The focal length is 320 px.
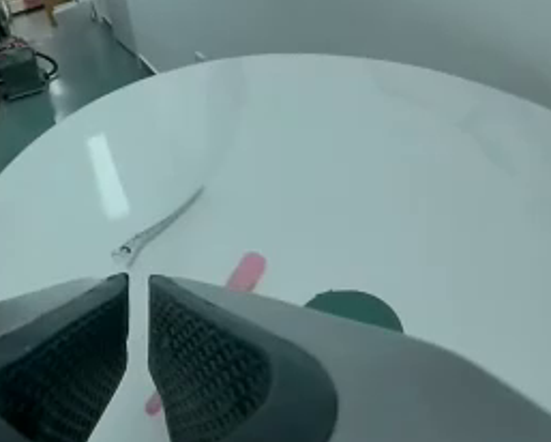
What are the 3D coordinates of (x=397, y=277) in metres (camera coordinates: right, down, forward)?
(0.076, 0.036, 0.218)

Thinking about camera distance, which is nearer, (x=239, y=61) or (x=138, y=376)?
(x=138, y=376)

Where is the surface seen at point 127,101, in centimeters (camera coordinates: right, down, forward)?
(-17.3, -14.0, 34.4)

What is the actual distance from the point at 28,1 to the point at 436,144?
466.0cm

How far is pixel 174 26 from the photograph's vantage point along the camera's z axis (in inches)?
49.75

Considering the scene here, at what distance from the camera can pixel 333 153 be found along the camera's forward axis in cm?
29.1

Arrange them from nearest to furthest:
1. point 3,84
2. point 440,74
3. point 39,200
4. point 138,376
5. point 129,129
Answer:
point 138,376, point 39,200, point 129,129, point 440,74, point 3,84

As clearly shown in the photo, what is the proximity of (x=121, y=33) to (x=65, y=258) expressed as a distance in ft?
9.707

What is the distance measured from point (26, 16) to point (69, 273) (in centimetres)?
461.5

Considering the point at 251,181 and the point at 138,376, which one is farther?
the point at 251,181

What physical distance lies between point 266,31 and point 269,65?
451mm

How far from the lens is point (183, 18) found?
1137mm

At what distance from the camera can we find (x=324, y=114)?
13.02 inches

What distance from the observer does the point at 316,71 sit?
39.2 centimetres

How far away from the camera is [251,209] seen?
0.810 ft

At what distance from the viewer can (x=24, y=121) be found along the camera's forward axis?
1581 millimetres

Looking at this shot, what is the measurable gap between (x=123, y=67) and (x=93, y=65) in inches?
13.60

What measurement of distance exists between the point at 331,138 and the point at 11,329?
288mm

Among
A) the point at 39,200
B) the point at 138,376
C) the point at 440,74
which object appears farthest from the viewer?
the point at 440,74

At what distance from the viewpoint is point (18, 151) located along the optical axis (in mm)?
1378

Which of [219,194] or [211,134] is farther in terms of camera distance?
[211,134]

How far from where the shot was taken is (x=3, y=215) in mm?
213

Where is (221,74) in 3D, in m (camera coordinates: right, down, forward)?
(-0.061, -0.188, 0.391)
